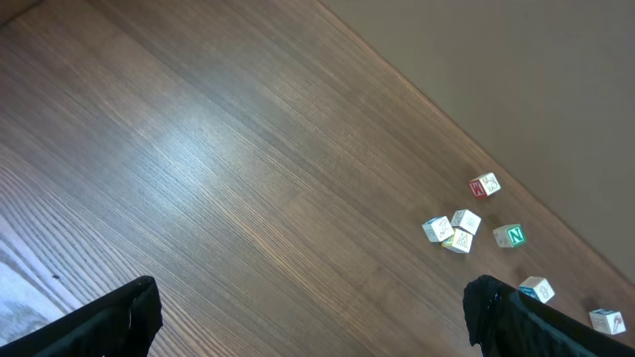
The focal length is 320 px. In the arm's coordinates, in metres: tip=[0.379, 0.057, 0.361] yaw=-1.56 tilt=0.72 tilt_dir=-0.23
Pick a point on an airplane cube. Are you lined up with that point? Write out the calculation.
Airplane cube: at (438, 227)
Going straight down, the gripper lands at: (262, 263)
Error right in the image: about 0.261 m
Error up in the image: about 0.055 m
Image right, in the arm's axes = (cos(yaw), sin(yaw)) = (cos(-1.56), sin(-1.56)) = (0.011, -1.000)
Image up, in the arm's axes = (-sin(yaw), cos(yaw)) = (1.000, 0.011)
Move = error right * image right + error up * image up = 0.261 * (0.011, -1.000) + 0.055 * (1.000, 0.011) = (0.058, -0.260) m
Goal = tip + move = (0.379, 0.057) + (0.058, -0.260) = (0.437, -0.203) m
Length of the move = sqrt(0.058^2 + (-0.260)^2) = 0.266 m
Lined up (within 0.02 m)? 0.266 >= 0.02, so no
